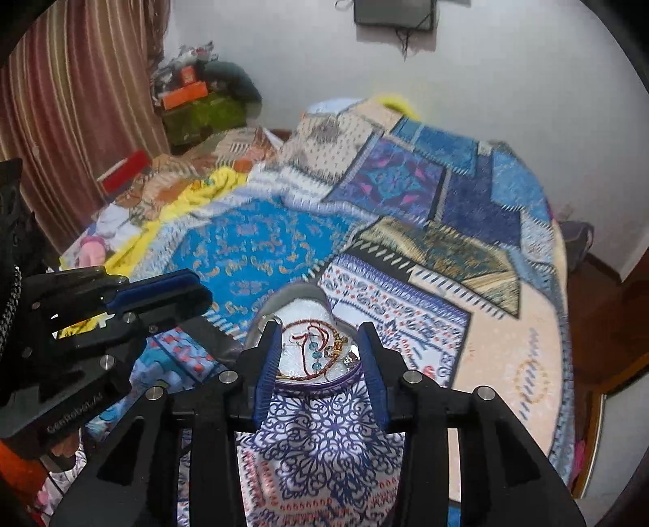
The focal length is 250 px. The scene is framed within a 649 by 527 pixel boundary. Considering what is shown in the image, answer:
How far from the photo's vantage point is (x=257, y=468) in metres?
0.143

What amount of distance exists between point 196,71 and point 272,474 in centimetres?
170.2

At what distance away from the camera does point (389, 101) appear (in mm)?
1103

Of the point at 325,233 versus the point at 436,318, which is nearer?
the point at 436,318

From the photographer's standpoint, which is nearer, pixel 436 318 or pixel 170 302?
pixel 170 302

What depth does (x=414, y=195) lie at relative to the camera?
0.447 meters

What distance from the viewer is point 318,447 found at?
0.519 feet

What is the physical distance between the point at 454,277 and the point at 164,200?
816 millimetres

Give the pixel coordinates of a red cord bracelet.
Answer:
[312,345]

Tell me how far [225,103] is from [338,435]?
1.764 metres

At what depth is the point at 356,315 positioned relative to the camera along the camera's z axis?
236 mm

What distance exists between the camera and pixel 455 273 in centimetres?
26.9

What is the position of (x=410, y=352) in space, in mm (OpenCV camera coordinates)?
(88, 79, 215)

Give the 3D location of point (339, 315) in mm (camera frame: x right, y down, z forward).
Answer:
(22, 46, 236)

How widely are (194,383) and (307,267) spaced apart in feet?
0.572

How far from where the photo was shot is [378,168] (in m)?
0.510

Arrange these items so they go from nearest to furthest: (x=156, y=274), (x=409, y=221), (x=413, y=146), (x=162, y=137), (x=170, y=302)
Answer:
(x=170, y=302)
(x=156, y=274)
(x=409, y=221)
(x=413, y=146)
(x=162, y=137)

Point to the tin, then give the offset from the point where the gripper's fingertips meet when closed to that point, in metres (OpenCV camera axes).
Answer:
(298, 300), offset (-0.018, -0.006, 0.103)

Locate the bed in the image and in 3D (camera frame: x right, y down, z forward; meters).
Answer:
(260,243), at (-0.071, -0.030, 0.308)

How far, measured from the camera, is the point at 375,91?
1.092 meters
